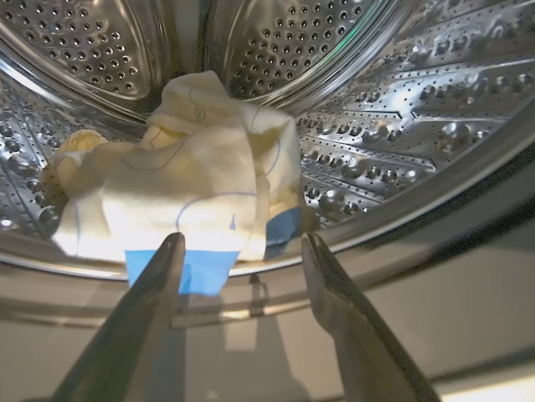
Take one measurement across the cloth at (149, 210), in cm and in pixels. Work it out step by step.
True span ≈ 14.7 cm
Edge pixels: (69, 254), (295, 131)
Apparent span = √((295 − 69)² + (254 − 131)²) = 257 px
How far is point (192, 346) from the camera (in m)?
0.151
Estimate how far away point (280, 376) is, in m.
0.142
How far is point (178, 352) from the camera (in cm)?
15.0
